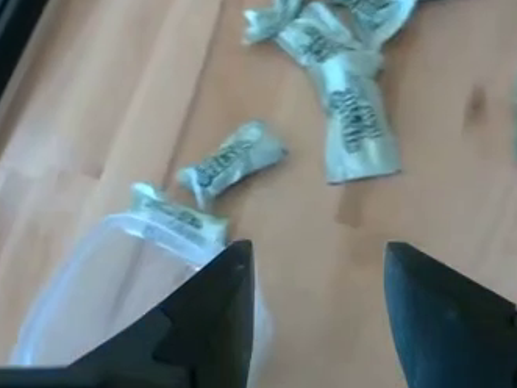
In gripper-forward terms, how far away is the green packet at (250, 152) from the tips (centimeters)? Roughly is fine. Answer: 13 cm
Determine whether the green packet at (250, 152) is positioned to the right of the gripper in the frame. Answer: no
